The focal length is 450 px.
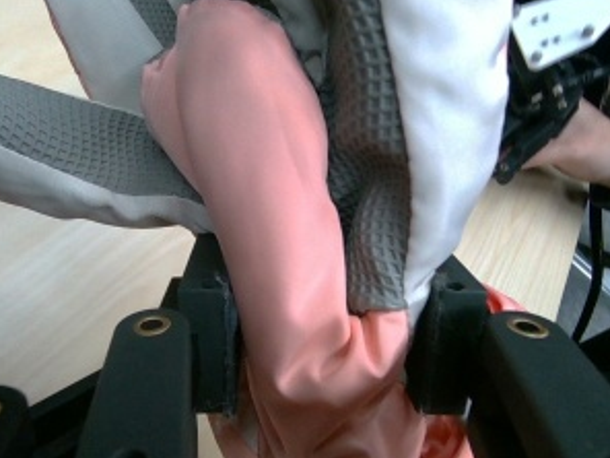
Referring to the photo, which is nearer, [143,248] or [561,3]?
[143,248]

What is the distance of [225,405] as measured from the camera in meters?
0.079

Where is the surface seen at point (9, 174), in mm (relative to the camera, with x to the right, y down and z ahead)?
(-53, -10, 76)

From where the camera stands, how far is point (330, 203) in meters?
0.075

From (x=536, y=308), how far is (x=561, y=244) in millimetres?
88

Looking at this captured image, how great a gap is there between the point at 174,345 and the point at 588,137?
46.4 cm

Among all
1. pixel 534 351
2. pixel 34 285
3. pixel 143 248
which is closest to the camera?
pixel 534 351

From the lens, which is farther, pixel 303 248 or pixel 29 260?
pixel 29 260

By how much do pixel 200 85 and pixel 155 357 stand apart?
0.041 meters

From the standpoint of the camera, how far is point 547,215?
1.470ft

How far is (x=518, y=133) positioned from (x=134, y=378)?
37.5 cm

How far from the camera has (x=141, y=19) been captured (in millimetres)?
86

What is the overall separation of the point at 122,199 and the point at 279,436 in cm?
5.2

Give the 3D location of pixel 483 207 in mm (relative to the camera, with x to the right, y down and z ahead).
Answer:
(159, -20, 413)

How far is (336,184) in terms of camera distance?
77 mm

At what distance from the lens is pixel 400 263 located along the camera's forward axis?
0.076 meters

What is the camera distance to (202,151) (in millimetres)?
70

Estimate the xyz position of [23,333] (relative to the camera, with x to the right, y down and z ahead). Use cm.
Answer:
(-14.5, 5.4, 22.1)

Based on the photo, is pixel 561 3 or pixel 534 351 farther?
pixel 561 3

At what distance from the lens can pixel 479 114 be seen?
0.228 ft

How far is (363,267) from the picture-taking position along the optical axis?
7.7 cm

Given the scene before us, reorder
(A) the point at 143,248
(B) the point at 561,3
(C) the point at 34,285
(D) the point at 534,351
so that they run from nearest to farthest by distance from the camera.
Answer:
1. (D) the point at 534,351
2. (C) the point at 34,285
3. (A) the point at 143,248
4. (B) the point at 561,3

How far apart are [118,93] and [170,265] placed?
0.188m
